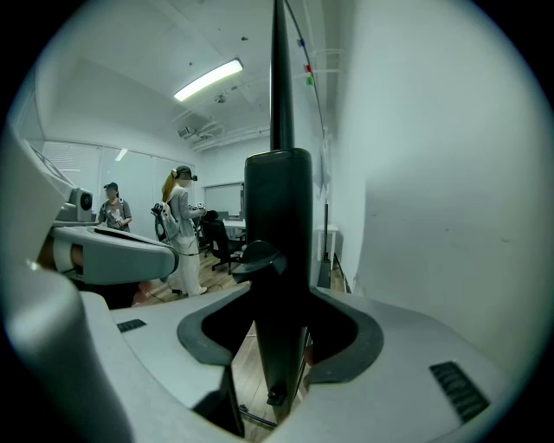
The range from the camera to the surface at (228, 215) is 336.3 centimeters.
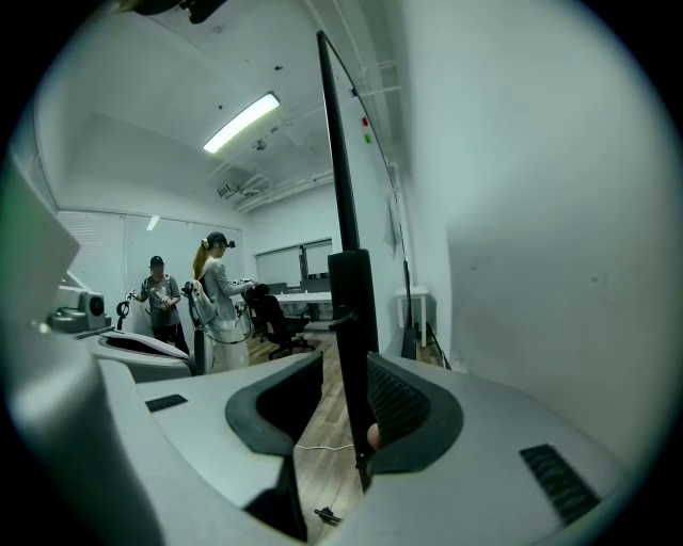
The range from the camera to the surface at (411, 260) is 258.2 centimeters.
